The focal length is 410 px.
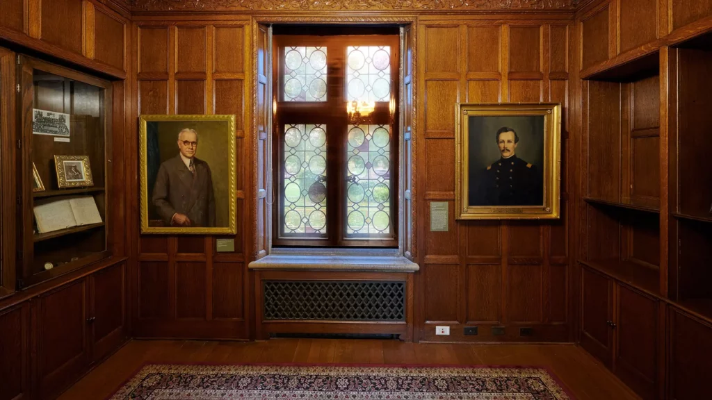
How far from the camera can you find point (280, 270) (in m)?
3.65

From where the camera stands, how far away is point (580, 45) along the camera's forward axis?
349cm

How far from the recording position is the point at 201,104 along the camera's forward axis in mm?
3609

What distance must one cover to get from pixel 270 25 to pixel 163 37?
0.93 meters

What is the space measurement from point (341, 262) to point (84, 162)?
2195 mm

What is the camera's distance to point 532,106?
3494 millimetres

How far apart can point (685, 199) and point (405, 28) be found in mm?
2505

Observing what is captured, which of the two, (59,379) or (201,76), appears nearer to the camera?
(59,379)

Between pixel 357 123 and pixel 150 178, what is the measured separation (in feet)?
6.41

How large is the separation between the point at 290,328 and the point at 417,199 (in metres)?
1.61

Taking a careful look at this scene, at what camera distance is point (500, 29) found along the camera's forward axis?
3559 mm

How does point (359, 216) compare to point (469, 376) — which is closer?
point (469, 376)

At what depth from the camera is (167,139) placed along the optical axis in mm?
3592

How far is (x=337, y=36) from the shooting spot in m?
4.04

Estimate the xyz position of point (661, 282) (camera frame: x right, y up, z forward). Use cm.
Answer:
(194, -53, 261)

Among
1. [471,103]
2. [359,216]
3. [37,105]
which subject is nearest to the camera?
[37,105]

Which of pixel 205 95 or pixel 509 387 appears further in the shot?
pixel 205 95

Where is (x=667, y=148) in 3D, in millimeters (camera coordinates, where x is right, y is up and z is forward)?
(1901, 312, 2514)

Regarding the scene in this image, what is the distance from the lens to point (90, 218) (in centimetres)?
328

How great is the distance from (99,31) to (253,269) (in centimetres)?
226

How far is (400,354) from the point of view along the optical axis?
3.40 m

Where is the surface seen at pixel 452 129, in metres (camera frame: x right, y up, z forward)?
(0.84, 0.61, 3.58)

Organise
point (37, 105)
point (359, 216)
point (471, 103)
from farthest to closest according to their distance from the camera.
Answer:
1. point (359, 216)
2. point (471, 103)
3. point (37, 105)
